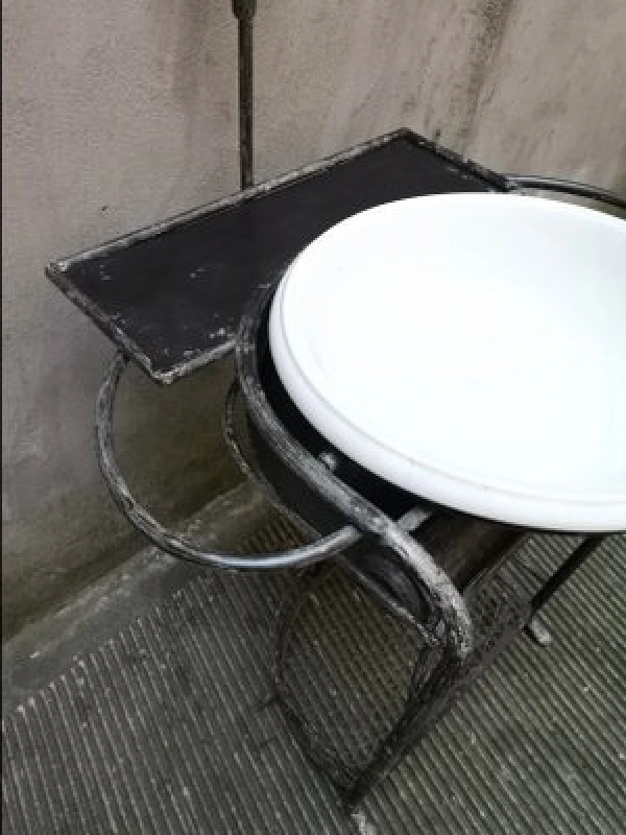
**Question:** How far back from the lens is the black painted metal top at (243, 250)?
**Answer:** 116 cm

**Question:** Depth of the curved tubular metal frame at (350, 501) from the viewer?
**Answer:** 92 cm

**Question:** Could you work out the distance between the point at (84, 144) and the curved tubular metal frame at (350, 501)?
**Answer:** 48 cm

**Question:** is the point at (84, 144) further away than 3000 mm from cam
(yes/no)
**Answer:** no

